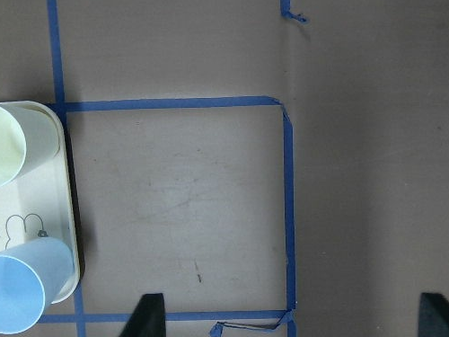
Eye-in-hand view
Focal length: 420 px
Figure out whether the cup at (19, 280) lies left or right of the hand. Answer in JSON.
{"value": "left"}
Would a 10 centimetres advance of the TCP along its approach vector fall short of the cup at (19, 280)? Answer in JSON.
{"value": true}
